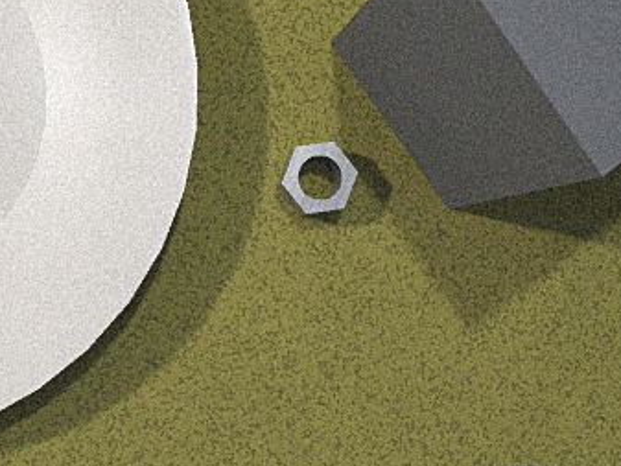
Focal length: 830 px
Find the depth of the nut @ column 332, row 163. 244 mm
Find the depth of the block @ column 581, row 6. 180 mm
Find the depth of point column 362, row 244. 252 mm
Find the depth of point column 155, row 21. 227 mm
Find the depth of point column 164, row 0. 226 mm
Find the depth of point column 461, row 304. 258 mm
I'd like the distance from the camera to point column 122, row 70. 227 mm
